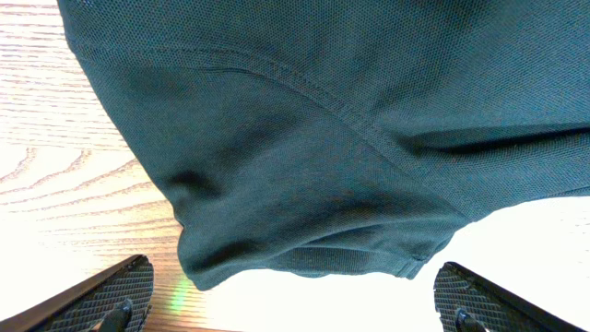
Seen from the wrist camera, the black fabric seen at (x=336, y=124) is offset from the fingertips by 19 mm right.
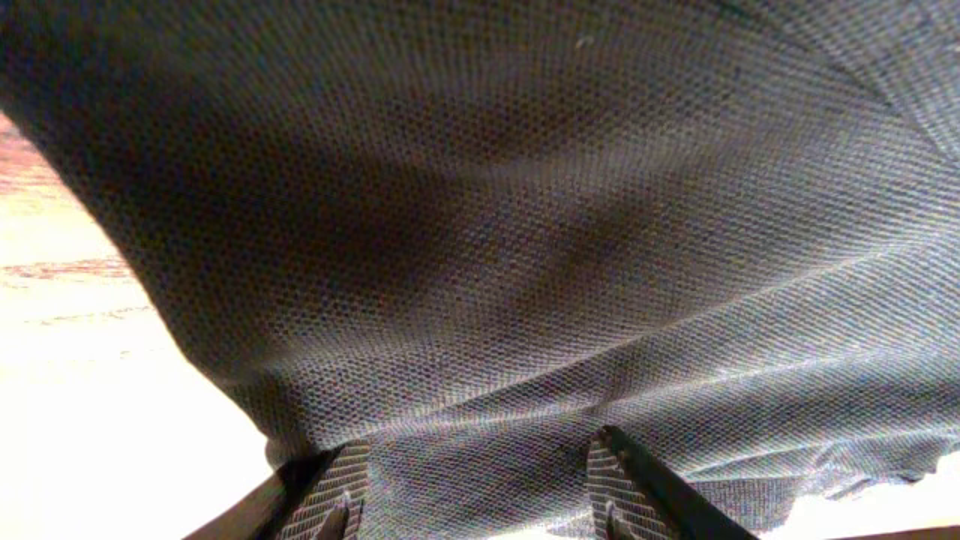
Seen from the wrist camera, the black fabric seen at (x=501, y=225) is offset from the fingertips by 3 mm right.
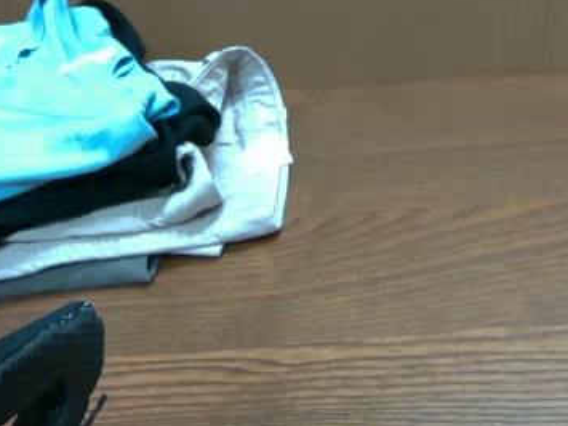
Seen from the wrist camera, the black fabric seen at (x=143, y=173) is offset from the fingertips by 141 mm left.
